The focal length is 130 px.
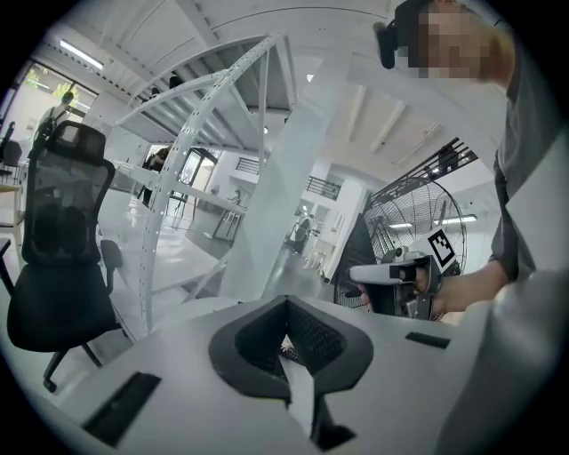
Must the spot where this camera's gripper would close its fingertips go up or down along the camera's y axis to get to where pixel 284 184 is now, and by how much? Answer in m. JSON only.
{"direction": "up", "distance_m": 0.285}

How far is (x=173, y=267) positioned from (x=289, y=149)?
0.903 meters

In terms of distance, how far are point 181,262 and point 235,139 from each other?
0.847 metres

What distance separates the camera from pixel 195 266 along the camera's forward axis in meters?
0.702

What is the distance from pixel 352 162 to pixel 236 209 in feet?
20.679

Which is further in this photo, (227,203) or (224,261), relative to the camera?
(224,261)

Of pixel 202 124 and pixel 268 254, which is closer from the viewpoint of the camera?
pixel 202 124

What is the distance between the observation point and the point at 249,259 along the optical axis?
0.706 metres

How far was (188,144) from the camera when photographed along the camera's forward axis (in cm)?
28.8

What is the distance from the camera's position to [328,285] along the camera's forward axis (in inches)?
97.83

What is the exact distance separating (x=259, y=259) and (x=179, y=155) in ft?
1.884

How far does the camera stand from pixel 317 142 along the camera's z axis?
0.686 meters

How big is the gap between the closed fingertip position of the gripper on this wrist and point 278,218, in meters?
0.590

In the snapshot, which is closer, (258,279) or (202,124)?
(202,124)

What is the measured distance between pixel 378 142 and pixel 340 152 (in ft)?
5.593

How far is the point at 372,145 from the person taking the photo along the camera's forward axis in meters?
4.731

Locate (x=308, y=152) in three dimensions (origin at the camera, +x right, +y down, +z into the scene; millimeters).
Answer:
(128, -421, 682)

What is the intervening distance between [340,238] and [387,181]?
4.865m

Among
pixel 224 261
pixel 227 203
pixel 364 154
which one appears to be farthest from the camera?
pixel 364 154

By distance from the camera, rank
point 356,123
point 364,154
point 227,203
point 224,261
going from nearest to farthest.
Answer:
point 227,203 → point 224,261 → point 356,123 → point 364,154

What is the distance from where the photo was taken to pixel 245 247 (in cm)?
71.2

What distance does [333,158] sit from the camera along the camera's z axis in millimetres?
5425

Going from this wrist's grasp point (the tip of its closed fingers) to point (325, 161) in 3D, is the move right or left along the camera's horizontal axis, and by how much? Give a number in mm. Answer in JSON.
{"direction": "right", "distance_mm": 1824}

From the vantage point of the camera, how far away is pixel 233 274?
720 millimetres

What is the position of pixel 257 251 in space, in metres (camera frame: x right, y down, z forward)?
(-0.147, 0.123, 0.700)

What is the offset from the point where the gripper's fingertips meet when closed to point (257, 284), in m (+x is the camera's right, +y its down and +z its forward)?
(-0.161, 0.263, 0.596)

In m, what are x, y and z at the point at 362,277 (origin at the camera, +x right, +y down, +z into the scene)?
(0.114, 0.073, 0.175)
